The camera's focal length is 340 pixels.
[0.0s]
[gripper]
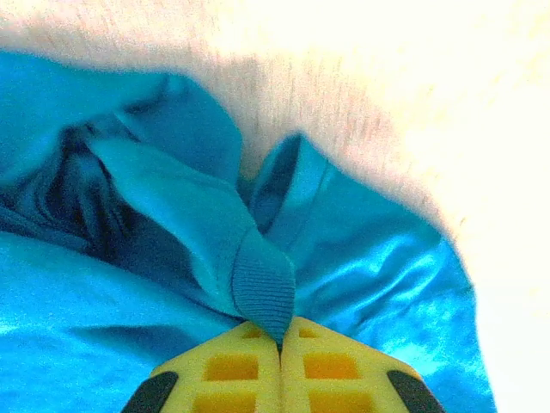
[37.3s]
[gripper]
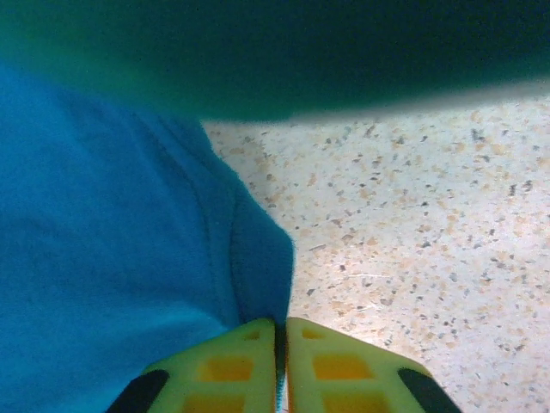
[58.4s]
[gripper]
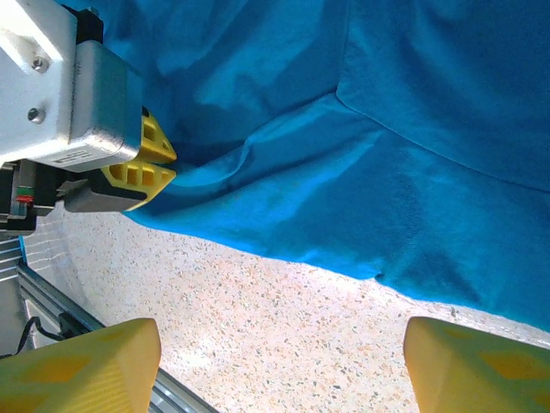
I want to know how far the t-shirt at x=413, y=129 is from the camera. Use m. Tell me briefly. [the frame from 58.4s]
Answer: It's 0.154 meters away.
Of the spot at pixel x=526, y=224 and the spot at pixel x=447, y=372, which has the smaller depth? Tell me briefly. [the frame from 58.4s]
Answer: The spot at pixel x=447, y=372, by the look of it.
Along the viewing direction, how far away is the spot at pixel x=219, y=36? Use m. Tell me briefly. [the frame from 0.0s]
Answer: The depth is 0.229 meters.
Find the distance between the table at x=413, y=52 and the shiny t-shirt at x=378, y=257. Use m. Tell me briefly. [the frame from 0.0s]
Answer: Estimated: 0.131 meters.
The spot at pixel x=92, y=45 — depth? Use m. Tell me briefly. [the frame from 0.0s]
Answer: The depth is 0.242 meters.
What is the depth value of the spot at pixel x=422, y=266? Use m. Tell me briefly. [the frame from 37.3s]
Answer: Close to 0.128 meters.
